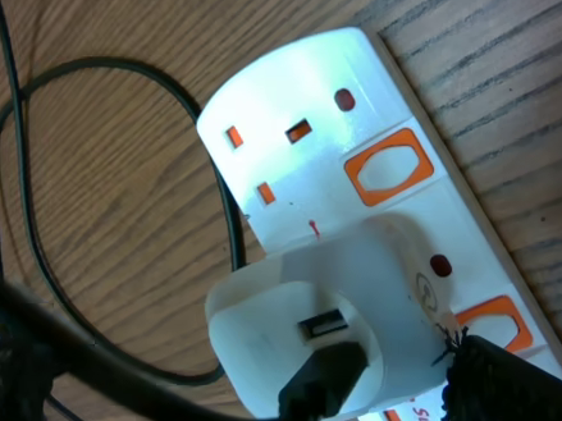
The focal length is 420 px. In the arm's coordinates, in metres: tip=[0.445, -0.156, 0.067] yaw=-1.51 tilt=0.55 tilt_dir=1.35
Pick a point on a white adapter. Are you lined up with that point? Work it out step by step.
White adapter: at (323, 294)
Spot straight below the gripper: (285, 323)
Error right in the picture ≈ 0.010 m
Error up in the picture ≈ 0.010 m
Picture right, in the arm's axes = (cos(yaw), sin(yaw)) = (cos(-1.51), sin(-1.51)) = (0.061, -0.998)
Picture up, in the arm's axes = (-sin(yaw), cos(yaw)) = (0.998, 0.061)
Move = error right × picture right + error up × picture up = 0.010 × (0.061, -0.998) + 0.010 × (0.998, 0.061) = (0.011, -0.009) m
Target = tip + move = (0.445, -0.156) + (0.011, -0.009) = (0.456, -0.165) m
Length of the move = √(0.011² + (-0.009)²) = 0.014 m
Lined up (within 0.02 m)? 0.014 < 0.02, so yes
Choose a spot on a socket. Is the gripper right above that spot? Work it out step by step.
Socket: at (311, 117)
Spot straight below the gripper: (285, 323)
Error right in the picture ≈ -0.009 m (measured in the arm's xy plane; from this camera angle, the point appears right of the landing spot)
Error up in the picture ≈ 0.050 m
Picture right, in the arm's axes = (cos(yaw), sin(yaw)) = (cos(-1.51), sin(-1.51)) = (0.061, -0.998)
Picture up, in the arm's axes = (-sin(yaw), cos(yaw)) = (0.998, 0.061)
Move = error right × picture right + error up × picture up = -0.009 × (0.061, -0.998) + 0.050 × (0.998, 0.061) = (0.049, 0.012) m
Target = tip + move = (0.445, -0.156) + (0.049, 0.012) = (0.494, -0.144) m
Length of the move = √(0.049² + 0.012²) = 0.050 m
Lined up (within 0.02 m)? 0.050 ≥ 0.02, so no
